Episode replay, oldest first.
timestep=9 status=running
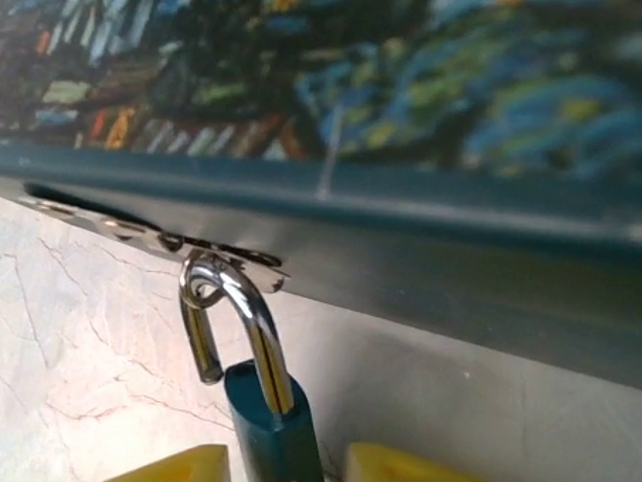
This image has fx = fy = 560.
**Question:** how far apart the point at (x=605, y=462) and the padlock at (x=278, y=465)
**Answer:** 1.9 inches

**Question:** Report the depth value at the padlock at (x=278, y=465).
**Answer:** 3.3 inches

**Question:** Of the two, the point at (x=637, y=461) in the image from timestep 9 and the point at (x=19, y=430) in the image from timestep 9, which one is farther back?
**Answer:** the point at (x=19, y=430) in the image from timestep 9

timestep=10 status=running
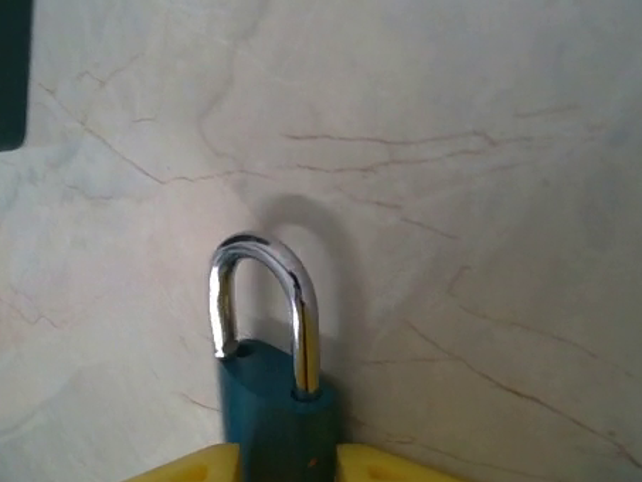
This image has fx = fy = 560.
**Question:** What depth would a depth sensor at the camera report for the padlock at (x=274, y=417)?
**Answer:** 3.3 inches

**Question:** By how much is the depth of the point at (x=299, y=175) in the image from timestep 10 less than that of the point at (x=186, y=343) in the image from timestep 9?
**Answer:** 2.2 inches

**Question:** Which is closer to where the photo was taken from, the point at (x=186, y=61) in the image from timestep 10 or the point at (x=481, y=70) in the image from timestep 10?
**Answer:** the point at (x=481, y=70) in the image from timestep 10

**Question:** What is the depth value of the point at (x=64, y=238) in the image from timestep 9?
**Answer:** 7.5 inches

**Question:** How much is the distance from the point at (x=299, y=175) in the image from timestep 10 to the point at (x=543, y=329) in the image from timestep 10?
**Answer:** 1.5 inches

